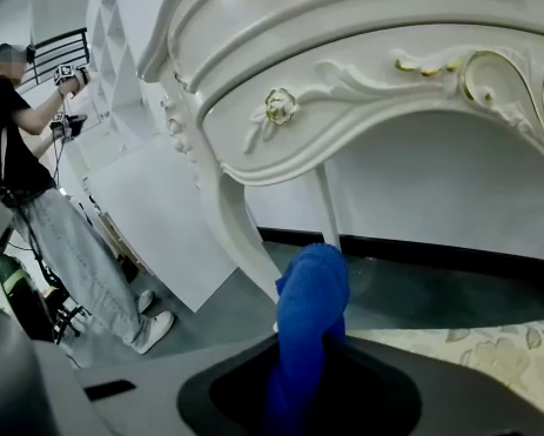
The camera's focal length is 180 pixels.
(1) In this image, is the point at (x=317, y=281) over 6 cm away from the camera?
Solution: Yes.
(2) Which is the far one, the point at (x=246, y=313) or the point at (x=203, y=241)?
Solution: The point at (x=203, y=241).
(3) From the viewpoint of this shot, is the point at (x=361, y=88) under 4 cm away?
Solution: No.
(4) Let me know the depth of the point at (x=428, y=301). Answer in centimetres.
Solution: 40.0 cm.
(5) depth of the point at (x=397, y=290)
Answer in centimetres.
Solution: 48.7 cm.
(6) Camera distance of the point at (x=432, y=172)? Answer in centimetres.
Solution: 38.2 cm.
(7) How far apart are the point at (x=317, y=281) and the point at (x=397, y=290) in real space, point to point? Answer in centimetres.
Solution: 60.9 cm.
